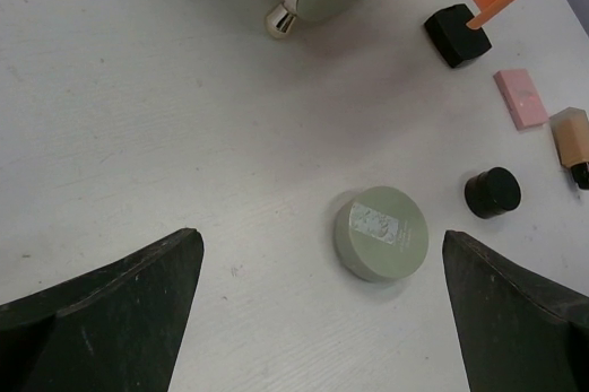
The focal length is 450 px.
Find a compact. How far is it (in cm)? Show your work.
Position in the image: (379, 233)
Edges: (381, 186), (381, 281)
Apparent size = 281 - 186 = 95 px
Actual size ≈ 7.7 cm
Distance from the camera = focal length · actual size / apparent size = 450 · 7.7 / 95 = 36.5 cm
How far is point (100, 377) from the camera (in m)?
0.089
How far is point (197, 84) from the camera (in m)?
0.350
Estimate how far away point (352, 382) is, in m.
0.331
